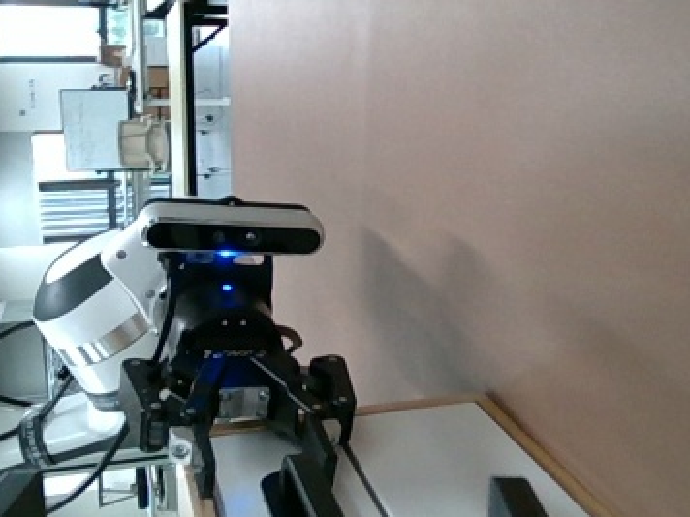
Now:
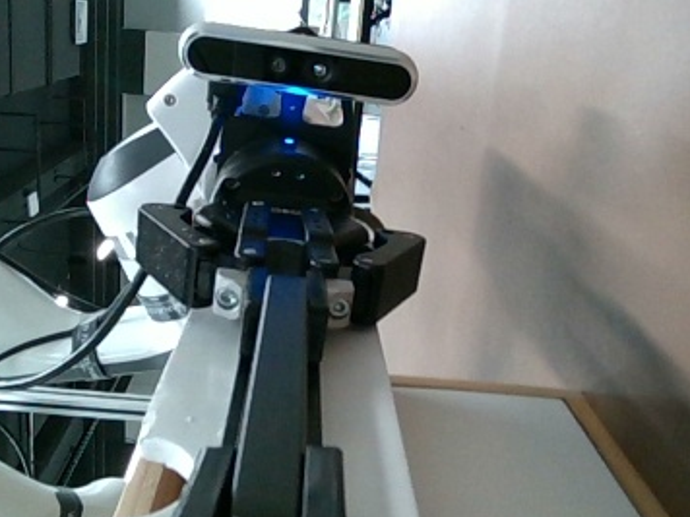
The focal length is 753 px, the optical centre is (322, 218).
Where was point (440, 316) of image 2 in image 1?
[333, 337]
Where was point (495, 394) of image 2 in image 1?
[425, 405]
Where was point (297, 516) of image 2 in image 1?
moved
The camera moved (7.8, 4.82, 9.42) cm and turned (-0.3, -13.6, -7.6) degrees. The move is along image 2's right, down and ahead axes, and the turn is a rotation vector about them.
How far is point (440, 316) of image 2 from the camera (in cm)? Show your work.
In image 1: (333, 337)
Lens distortion: small
Corrected for the turn = (333, 337) rotated by (0.3, 13.6, 7.6) degrees = (499, 349)
Disparity in x = 499 - 440 = 59 px
Pixels from centre = 499 - 322 = 177 px
Depth = (focal length * move right - pixels from centre * move ahead) / disparity = (753 * 7.8 - 177 * 9.42) / 59 = (5873.4 - 1667.34) / 59 = 4206.06 / 59 = 71.3 cm
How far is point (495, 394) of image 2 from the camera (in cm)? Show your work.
In image 1: (425, 405)
Lens distortion: small
Corrected for the turn = (425, 405) rotated by (0.3, 13.6, 7.6) degrees = (588, 437)
Disparity in x = 588 - 495 = 93 px
Pixels from centre = 588 - 322 = 266 px
Depth = (focal length * move right - pixels from centre * move ahead) / disparity = (753 * 7.8 - 266 * 9.42) / 93 = (5873.4 - 2505.72) / 93 = 3367.68 / 93 = 36.2 cm
